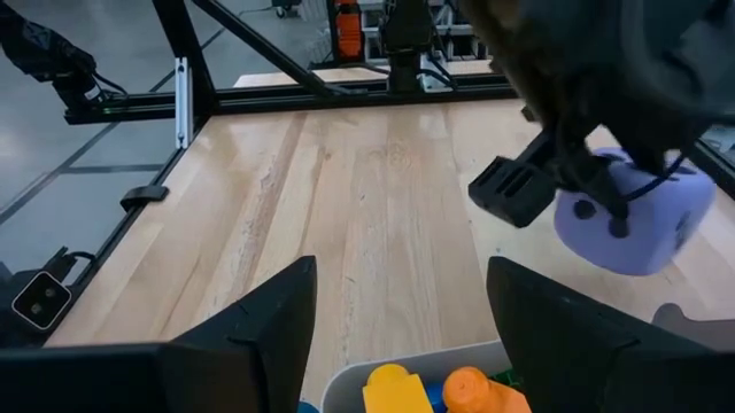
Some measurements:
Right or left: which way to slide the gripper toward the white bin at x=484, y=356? right
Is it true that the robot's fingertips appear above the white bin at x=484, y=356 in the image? yes
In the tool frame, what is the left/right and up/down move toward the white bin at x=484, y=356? right: 2.4 inches and down: 4.5 inches
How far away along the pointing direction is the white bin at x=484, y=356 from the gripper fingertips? about 3.6 inches
